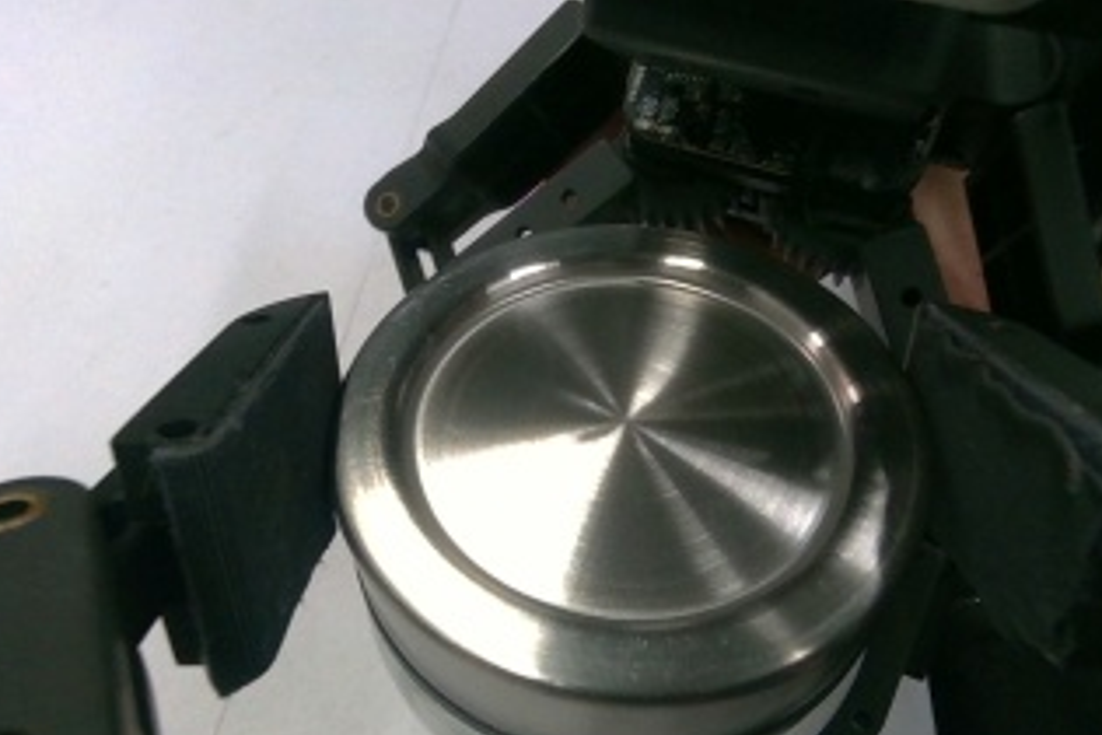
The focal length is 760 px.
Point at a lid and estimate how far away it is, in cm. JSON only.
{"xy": [631, 460], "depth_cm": 8.6}
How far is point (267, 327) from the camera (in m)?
0.093
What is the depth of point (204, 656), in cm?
7.8
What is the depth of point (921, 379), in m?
0.096
